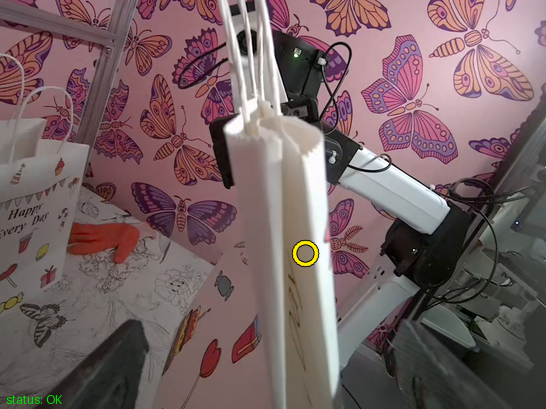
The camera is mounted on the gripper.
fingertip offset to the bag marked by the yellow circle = 1cm to the right, 4cm up and 1cm back
